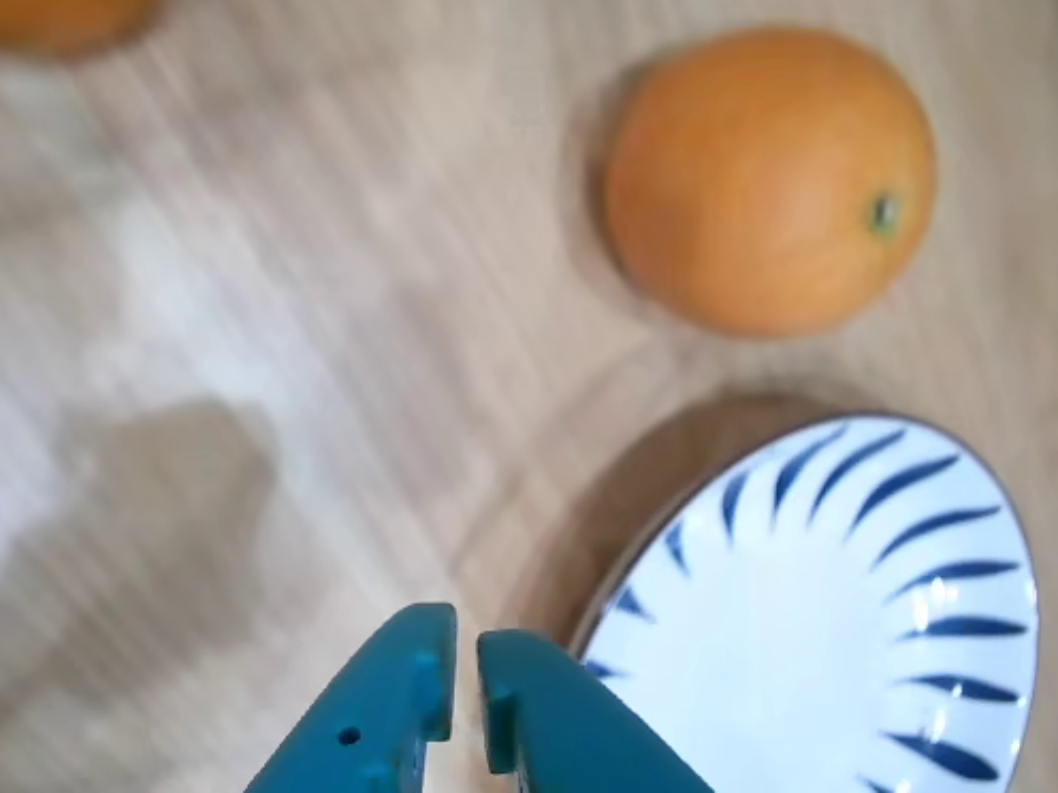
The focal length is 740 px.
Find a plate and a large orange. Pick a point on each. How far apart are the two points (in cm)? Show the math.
Plate: pixel (963, 787), depth ≈ 29.3 cm
Large orange: pixel (766, 182), depth ≈ 17.9 cm
Offset across the image ≈ 23.7 cm
Depth offset = 29.3 - 17.9 = 11.4 cm
Total distance = √(offset across the image² + depth offset²) = √(23.7² + 11.4²) = 26.3 cm
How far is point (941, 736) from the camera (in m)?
0.298
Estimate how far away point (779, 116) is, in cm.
17.7
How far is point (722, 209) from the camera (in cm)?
18.5
